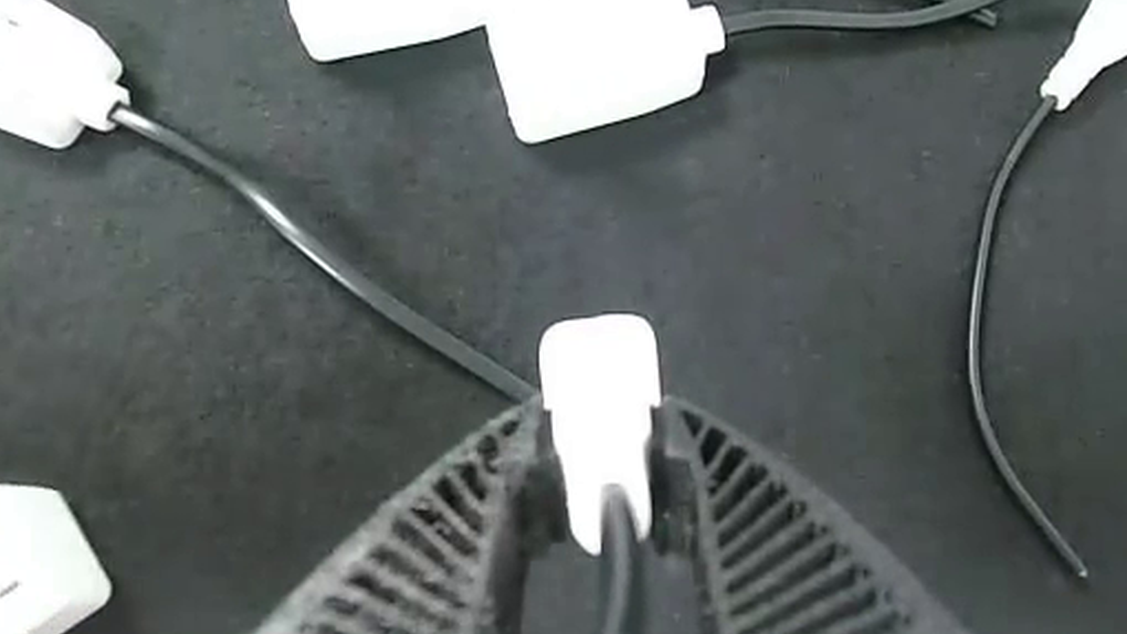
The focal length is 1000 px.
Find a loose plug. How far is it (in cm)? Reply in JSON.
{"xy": [1114, 16], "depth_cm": 25.2}
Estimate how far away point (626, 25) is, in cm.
24.1
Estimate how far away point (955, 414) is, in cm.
23.3
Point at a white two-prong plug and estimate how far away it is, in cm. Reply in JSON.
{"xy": [597, 387], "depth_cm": 13.1}
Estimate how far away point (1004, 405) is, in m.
0.234
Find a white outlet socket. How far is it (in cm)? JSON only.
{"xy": [606, 54], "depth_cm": 24.0}
